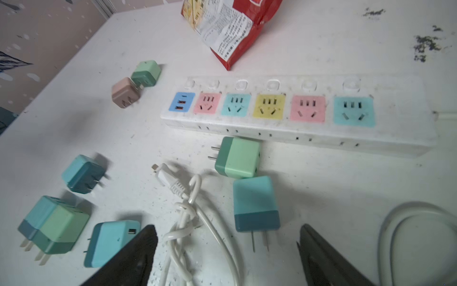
Which half of a non-mirrored copy of this photo contains the long white power strip, right or left?
A) right B) left

A

A hand reaching in from which edge of the photo is less likely to knock the long white power strip, left or right?
A) right B) left

B

Rejecting the object shown lower in the frame, which of the plug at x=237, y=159 or the long white power strip would be chosen?
A) the plug B) the long white power strip

B

Cropping away the upper part of the picture bit by bit, which of the plug or the long white power strip is the last to remain?
A) the long white power strip B) the plug

B

